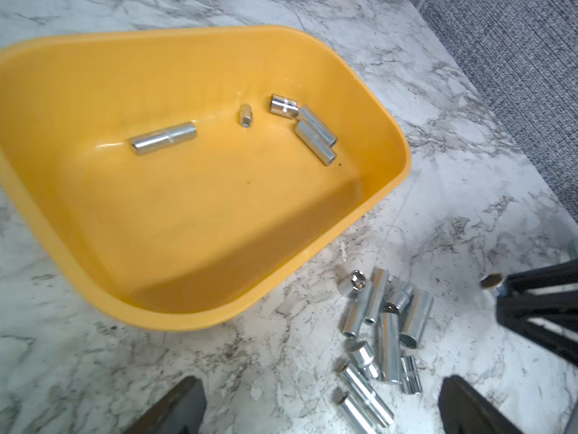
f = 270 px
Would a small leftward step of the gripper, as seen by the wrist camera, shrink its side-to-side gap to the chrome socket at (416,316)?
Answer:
no
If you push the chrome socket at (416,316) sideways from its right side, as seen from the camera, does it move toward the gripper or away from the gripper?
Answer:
toward the gripper
